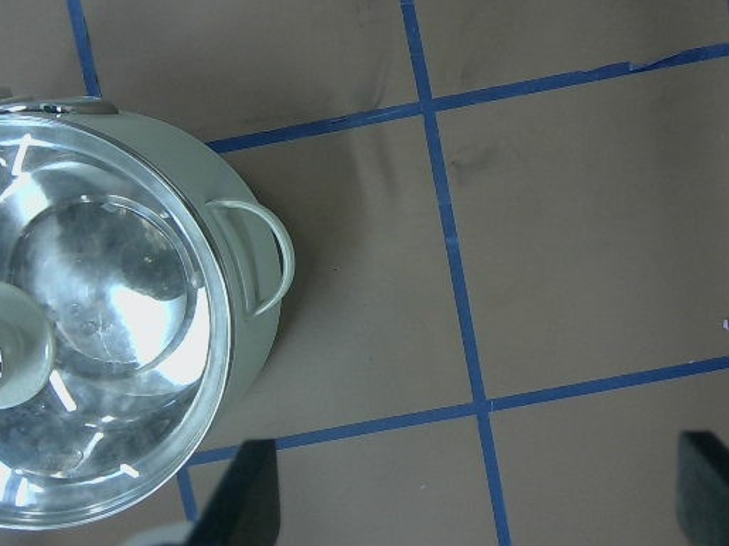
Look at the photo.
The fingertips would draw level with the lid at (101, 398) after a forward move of 23.9 centimeters.
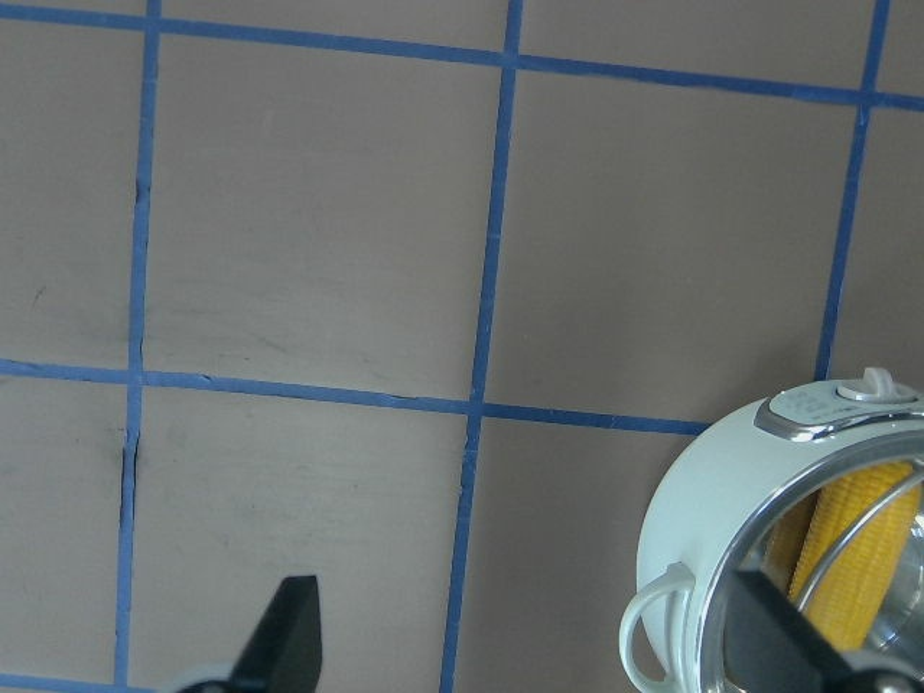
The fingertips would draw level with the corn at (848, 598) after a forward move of 22.2 centimeters.
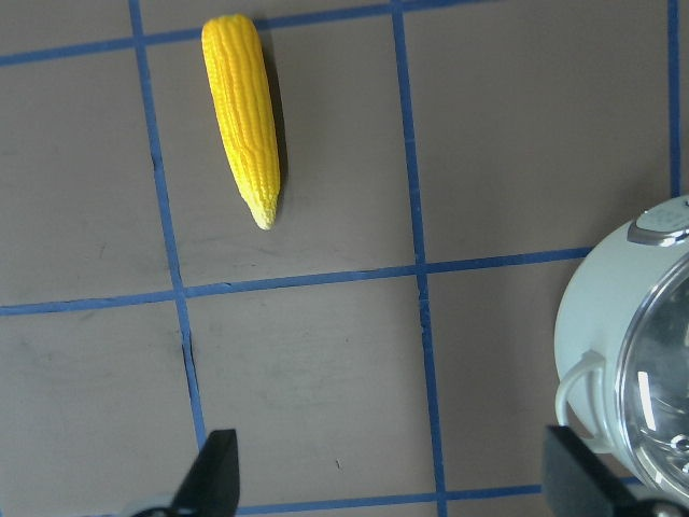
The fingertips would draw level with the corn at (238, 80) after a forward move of 26.3 centimeters.
